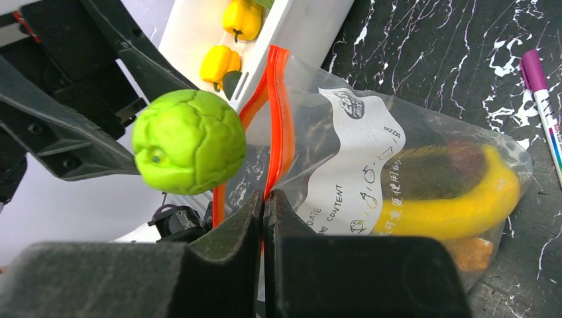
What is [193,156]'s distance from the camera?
0.504 feet

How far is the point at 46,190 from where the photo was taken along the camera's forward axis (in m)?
0.591

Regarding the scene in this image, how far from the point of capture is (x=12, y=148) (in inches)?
9.46

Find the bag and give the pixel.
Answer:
[397,153]

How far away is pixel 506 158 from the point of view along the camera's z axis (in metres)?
0.268

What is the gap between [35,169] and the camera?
56.6 cm

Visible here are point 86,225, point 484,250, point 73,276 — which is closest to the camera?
point 73,276

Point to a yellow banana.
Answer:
[464, 206]

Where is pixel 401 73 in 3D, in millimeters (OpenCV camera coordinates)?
(156, -115, 370)

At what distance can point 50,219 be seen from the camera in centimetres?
61.3

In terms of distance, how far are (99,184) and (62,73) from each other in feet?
1.775

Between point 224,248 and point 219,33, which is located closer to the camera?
point 224,248

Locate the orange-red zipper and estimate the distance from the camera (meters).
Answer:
[281, 112], 0.155 meters

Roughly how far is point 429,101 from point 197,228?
1.233 ft

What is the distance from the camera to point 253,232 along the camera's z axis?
0.102 meters

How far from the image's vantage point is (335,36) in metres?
0.436

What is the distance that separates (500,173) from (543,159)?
0.043 metres

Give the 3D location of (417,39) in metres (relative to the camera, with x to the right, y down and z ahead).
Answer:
(0.173, -0.156, 0.362)

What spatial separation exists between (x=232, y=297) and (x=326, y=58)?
44.7 centimetres
